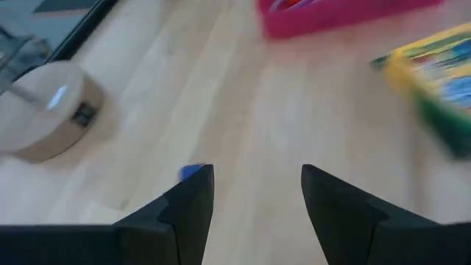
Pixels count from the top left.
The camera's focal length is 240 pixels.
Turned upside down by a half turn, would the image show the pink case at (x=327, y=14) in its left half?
Yes

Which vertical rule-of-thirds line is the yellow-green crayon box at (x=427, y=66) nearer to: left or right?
Right

